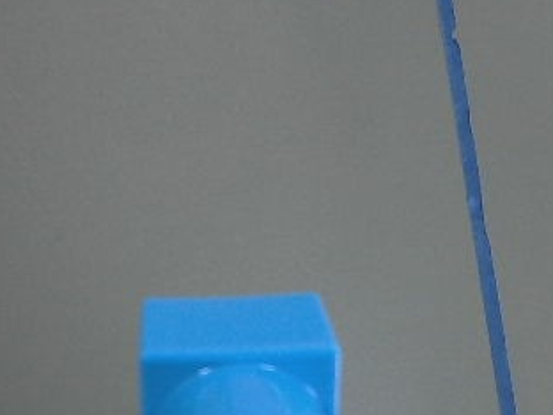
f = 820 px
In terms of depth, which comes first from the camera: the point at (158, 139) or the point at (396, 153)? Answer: the point at (158, 139)
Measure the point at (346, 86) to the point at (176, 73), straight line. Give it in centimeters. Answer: 8 cm
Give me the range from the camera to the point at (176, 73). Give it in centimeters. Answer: 34 cm
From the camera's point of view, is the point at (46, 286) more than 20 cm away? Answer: yep
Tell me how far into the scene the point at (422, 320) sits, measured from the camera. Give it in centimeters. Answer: 41 cm
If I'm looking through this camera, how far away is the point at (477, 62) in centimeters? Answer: 42 cm
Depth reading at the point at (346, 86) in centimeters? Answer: 38 cm
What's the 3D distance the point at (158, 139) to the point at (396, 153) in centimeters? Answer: 12 cm
